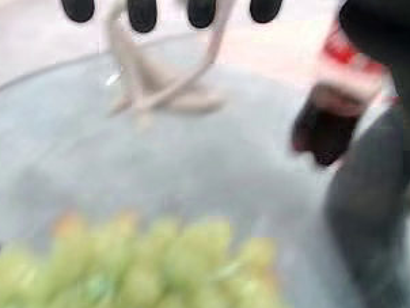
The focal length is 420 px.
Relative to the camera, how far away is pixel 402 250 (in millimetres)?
309

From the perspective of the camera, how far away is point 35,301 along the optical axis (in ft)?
0.816

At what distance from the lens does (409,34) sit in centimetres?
6.7

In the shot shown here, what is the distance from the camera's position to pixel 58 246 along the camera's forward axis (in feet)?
0.871

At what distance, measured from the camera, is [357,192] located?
33.6cm

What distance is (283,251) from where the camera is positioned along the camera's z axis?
30.6 centimetres

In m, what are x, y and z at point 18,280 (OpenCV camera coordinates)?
(-0.109, 0.073, 0.248)

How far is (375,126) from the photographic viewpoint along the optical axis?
349 mm

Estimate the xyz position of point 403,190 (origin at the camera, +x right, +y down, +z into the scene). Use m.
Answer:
(0.145, 0.025, 0.326)

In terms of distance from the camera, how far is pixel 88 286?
252 millimetres

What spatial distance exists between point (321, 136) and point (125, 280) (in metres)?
0.199

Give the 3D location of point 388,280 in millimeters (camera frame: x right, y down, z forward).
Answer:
(120, 81, 298)

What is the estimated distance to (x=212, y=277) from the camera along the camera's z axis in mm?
251
